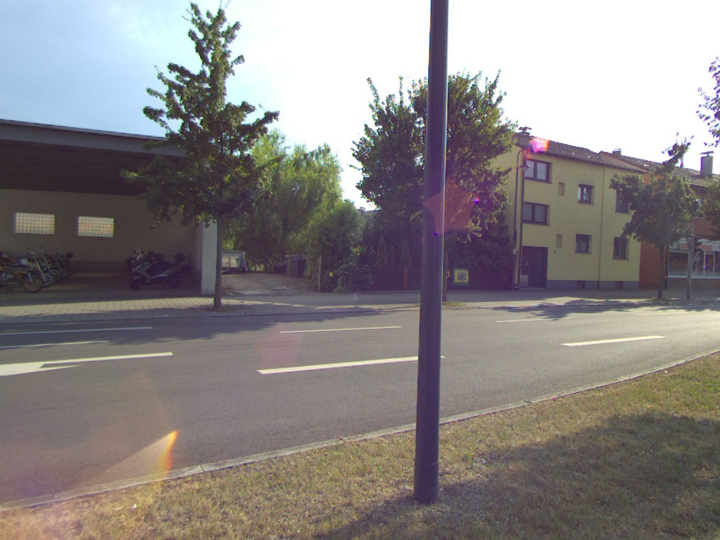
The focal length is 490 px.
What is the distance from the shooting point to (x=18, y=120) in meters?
15.0

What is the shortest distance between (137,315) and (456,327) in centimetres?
774

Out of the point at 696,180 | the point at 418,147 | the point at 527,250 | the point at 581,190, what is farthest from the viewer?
the point at 696,180

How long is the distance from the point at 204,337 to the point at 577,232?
2423 cm

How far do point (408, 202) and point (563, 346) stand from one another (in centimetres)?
976

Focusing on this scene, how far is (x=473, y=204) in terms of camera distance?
19.0 meters

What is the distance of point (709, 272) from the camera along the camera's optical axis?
3447 centimetres

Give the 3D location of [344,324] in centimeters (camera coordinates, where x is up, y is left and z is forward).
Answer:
(-119, 33, 1114)

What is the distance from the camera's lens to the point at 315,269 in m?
23.4

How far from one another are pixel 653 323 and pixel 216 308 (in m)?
11.7

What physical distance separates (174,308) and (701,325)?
13.7 metres

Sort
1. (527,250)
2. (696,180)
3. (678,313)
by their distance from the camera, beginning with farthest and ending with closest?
(696,180) → (527,250) → (678,313)

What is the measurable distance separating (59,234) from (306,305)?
81.9ft

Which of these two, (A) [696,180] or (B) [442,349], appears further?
(A) [696,180]

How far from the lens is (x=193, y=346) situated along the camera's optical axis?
26.9 feet

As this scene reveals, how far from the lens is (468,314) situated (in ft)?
45.1

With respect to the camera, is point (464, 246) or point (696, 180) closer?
point (464, 246)

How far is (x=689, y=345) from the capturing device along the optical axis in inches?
345

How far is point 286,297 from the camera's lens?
1689 centimetres

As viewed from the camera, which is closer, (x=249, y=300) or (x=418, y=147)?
(x=418, y=147)

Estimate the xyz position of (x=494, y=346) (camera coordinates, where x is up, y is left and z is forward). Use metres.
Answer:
(-1.31, -2.40, 8.63)

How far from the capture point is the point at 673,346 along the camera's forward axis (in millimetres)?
8657

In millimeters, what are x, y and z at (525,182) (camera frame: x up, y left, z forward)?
(4391, -8682, 25094)
